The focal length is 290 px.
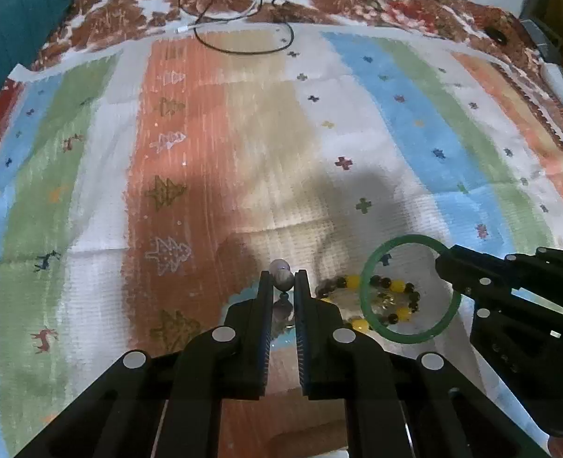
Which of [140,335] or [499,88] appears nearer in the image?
[140,335]

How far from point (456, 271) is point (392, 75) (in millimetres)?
393

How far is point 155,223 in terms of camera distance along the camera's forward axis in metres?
0.25

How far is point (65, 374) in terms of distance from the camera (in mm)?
169

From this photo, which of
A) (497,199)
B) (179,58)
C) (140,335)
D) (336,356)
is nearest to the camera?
(336,356)

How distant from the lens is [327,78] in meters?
0.38

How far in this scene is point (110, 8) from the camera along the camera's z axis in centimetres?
44.5

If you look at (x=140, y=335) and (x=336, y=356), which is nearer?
(x=336, y=356)

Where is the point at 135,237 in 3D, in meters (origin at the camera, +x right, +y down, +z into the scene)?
(-0.133, 0.009, 0.237)

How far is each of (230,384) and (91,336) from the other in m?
0.20

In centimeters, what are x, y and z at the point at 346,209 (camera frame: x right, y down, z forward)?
(6.4, -1.9, 27.4)

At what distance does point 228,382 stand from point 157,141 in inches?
11.49

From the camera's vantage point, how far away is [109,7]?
44.6 cm

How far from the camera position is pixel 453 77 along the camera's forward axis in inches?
17.62

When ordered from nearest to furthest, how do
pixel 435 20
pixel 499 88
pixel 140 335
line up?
pixel 140 335, pixel 499 88, pixel 435 20

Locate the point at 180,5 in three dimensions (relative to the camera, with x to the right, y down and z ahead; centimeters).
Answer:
(-22.5, -48.6, 45.9)

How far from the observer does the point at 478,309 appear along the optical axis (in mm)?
121

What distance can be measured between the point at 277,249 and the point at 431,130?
0.28 m

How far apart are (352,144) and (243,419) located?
29.7 centimetres

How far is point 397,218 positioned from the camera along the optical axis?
0.27 meters

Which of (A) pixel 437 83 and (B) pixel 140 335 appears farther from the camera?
(A) pixel 437 83

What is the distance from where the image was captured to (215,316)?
0.22 meters

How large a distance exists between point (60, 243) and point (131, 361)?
0.783 ft
